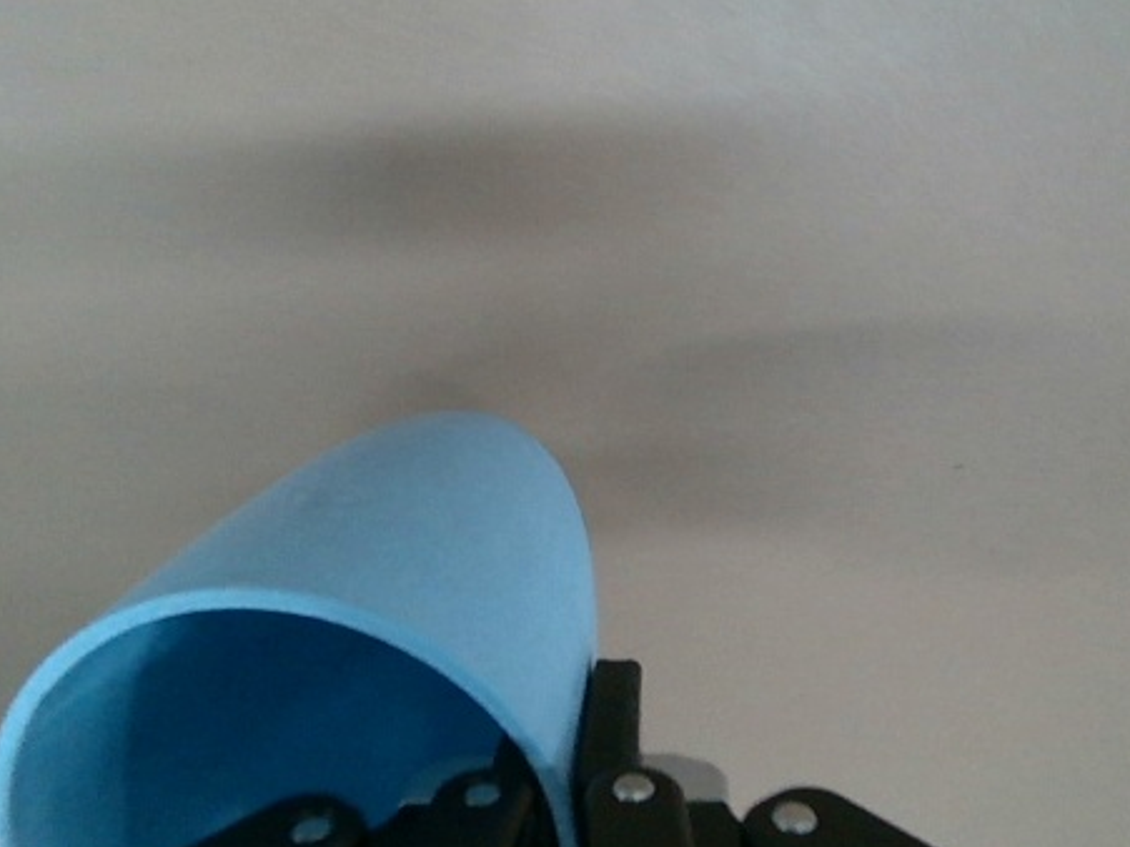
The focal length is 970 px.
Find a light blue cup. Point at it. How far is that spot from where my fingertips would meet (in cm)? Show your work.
Where the fingertips would meet: at (581, 712), depth: about 16.4 cm
Light blue cup: at (384, 617), depth: about 12.0 cm
Ahead = object depth - fingertip depth = 12.0 - 16.4 = -4.4 cm
Right of the fingertips: about -2.2 cm
Down from the fingertips: about -2.8 cm
Straight-line distance = sqrt(ahead^2 + right^2 + down^2) = sqrt((-4.4)^2 + (-2.2)^2 + (-2.8)^2) = 5.7 cm
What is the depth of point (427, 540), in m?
0.144
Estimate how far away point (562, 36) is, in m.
0.257
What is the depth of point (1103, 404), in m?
0.284
